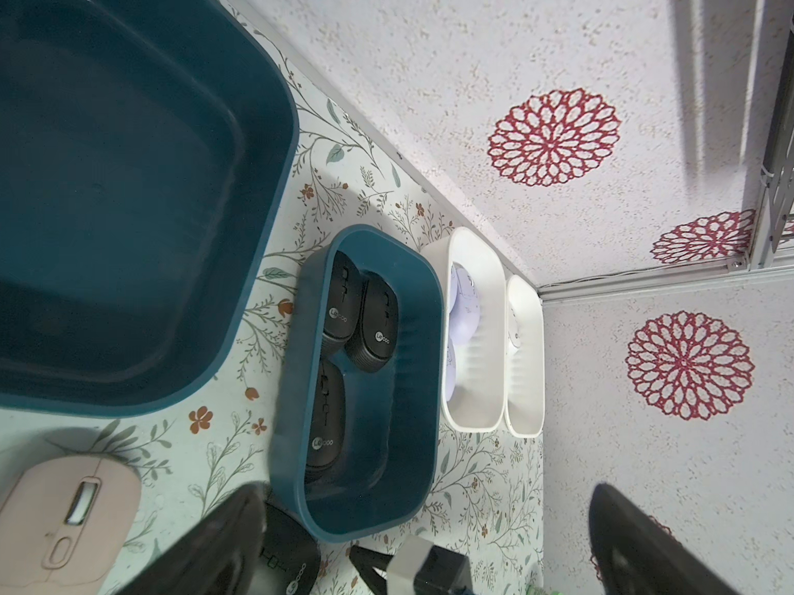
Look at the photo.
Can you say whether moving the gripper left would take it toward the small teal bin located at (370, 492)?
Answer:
yes
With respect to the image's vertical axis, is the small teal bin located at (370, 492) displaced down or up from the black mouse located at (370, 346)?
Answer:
down
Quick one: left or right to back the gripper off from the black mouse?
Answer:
right
